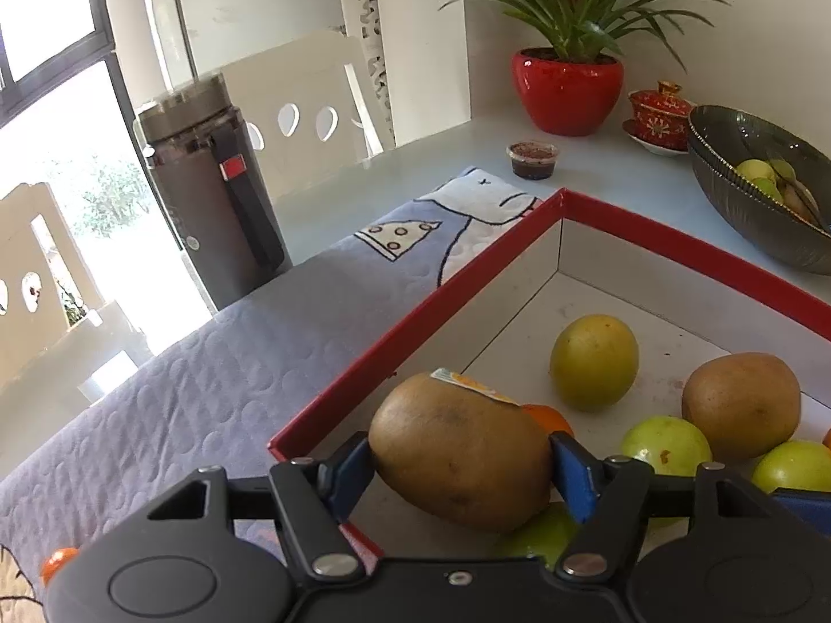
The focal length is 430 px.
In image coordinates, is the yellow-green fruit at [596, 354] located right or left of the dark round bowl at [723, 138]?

left

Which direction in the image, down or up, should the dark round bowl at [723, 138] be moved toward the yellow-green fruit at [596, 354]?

down

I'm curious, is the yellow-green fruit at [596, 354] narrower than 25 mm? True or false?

false

